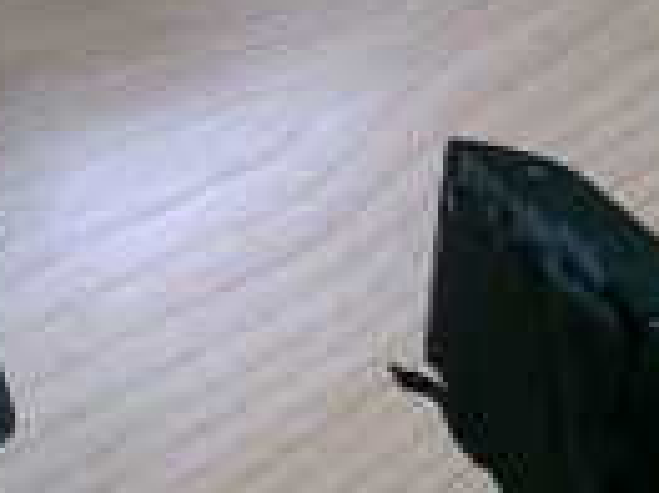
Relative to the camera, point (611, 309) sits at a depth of 81 millimetres.
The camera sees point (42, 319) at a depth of 181 millimetres.
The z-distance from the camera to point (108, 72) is 204 millimetres.
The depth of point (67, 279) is 186 millimetres.
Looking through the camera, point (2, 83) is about 193 millimetres away.
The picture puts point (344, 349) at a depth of 207 millimetres.
